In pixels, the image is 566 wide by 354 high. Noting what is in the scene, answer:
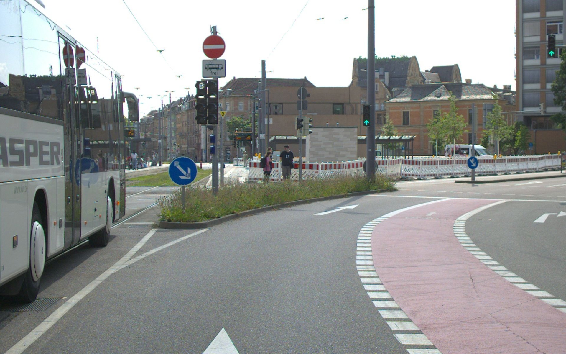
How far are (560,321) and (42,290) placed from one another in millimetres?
5091

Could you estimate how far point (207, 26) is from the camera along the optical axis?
2507 centimetres

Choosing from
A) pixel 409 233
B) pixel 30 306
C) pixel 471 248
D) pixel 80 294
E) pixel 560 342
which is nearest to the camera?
pixel 560 342

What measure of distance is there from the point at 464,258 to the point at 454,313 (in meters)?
5.63

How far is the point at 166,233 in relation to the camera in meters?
18.9

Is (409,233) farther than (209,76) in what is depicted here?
No

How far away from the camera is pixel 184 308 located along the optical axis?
10167mm

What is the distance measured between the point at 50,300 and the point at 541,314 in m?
5.02

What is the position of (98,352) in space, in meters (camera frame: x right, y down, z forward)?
(-1.41, 1.38, 7.79)

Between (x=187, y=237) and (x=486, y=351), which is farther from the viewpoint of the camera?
(x=187, y=237)

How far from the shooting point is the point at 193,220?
20.5m

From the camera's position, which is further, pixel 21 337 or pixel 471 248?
pixel 471 248

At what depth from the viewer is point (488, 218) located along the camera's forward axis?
24889 millimetres

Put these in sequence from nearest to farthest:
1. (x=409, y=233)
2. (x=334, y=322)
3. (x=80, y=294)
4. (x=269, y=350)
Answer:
(x=269, y=350), (x=334, y=322), (x=80, y=294), (x=409, y=233)

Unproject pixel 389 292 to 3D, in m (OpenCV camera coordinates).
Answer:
(1.25, 1.37, 11.66)

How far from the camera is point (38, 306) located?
10.1 meters

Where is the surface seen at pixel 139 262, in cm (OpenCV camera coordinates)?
(-203, 126, 1444)

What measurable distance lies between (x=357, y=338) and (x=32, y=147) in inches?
137

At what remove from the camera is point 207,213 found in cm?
2110

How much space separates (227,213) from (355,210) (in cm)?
625

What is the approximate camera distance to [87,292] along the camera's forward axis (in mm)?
11161

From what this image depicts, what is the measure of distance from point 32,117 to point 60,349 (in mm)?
2558

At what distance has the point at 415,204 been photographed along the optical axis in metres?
30.2
